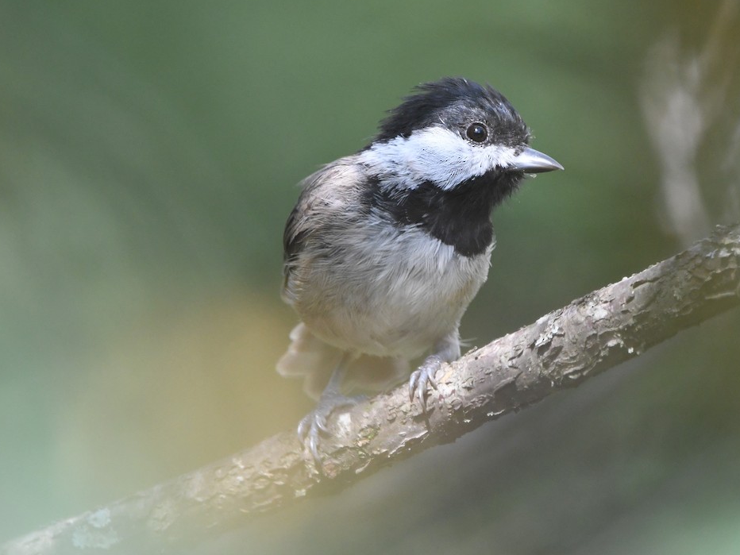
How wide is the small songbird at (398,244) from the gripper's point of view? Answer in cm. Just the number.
4.6
